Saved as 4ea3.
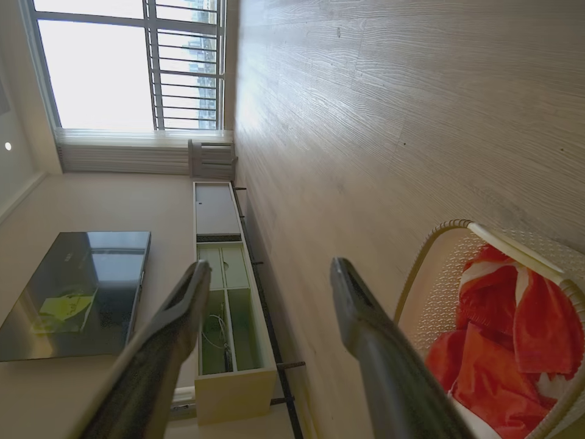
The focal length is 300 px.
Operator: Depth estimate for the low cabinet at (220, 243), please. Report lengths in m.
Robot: 2.05
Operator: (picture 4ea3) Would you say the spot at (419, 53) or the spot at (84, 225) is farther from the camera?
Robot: spot at (84, 225)
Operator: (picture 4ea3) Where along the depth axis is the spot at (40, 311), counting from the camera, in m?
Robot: 1.69
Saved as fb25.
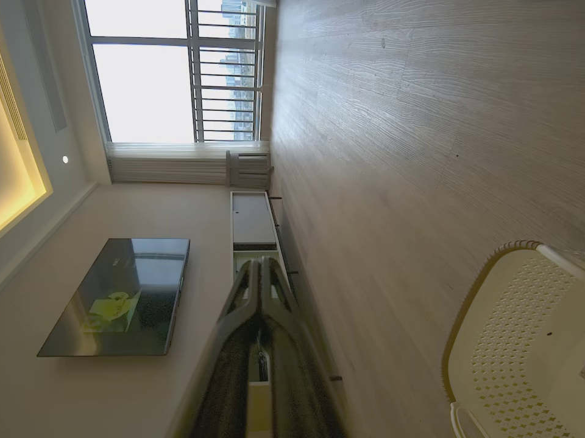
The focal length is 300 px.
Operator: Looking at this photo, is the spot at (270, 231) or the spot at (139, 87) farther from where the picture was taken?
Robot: spot at (139, 87)
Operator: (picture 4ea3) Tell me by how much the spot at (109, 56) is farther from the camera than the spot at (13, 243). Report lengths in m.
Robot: 1.01
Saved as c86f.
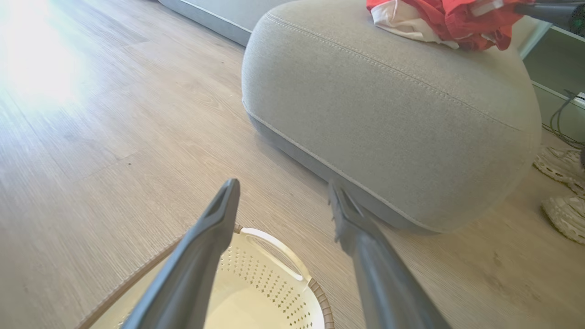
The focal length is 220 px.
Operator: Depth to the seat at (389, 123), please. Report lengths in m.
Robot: 0.37
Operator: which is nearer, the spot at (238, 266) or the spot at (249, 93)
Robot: spot at (238, 266)
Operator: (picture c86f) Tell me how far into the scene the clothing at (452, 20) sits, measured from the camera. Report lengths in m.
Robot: 0.34
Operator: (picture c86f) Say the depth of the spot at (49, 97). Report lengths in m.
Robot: 0.65
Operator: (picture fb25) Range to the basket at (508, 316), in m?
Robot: 0.44
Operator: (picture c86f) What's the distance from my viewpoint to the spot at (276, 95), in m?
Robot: 0.48
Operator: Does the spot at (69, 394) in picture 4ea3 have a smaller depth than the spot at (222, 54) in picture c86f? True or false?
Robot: false
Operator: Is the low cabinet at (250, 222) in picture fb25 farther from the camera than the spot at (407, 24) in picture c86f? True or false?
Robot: true
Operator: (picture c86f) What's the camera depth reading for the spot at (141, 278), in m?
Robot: 0.26
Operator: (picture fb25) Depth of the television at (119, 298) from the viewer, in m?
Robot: 1.96
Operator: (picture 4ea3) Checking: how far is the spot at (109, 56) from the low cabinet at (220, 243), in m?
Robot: 3.00
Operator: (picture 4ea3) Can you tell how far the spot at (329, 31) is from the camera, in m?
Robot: 1.07
